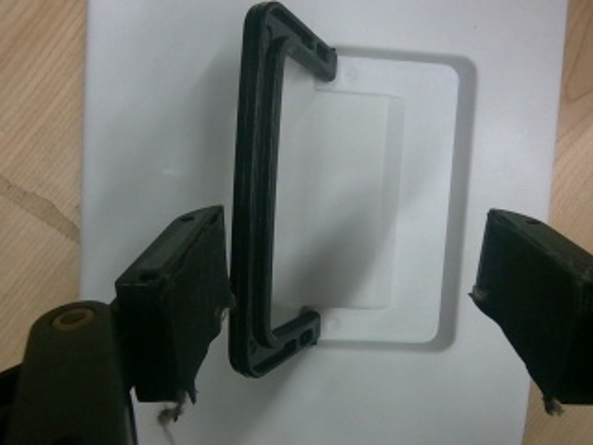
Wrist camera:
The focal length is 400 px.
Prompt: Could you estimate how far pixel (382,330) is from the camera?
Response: 16.2 cm

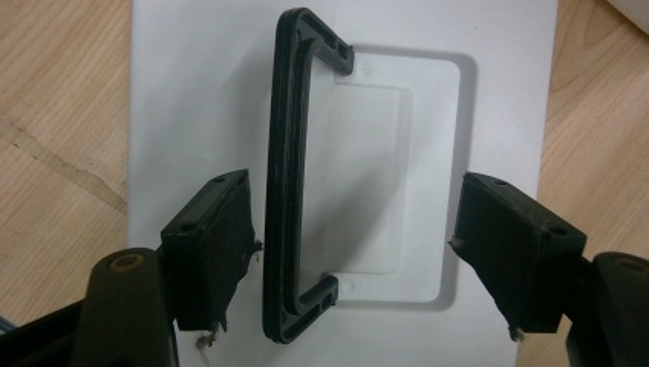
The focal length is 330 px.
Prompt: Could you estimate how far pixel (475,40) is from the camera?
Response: 14.7 cm

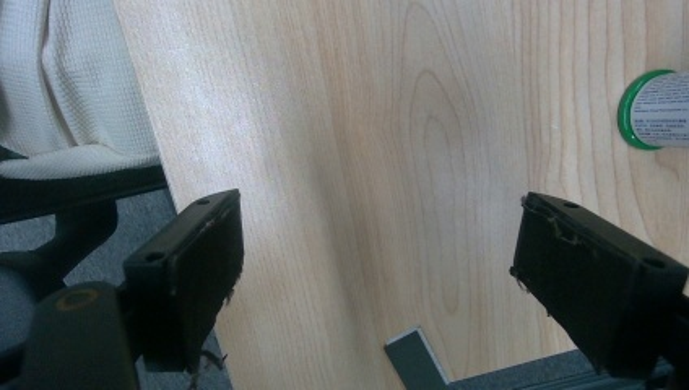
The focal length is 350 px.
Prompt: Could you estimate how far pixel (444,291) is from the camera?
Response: 18.6 cm

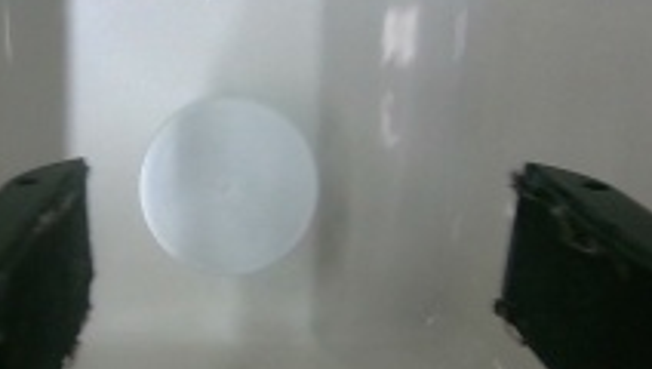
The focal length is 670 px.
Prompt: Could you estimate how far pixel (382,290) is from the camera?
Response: 21.8 cm

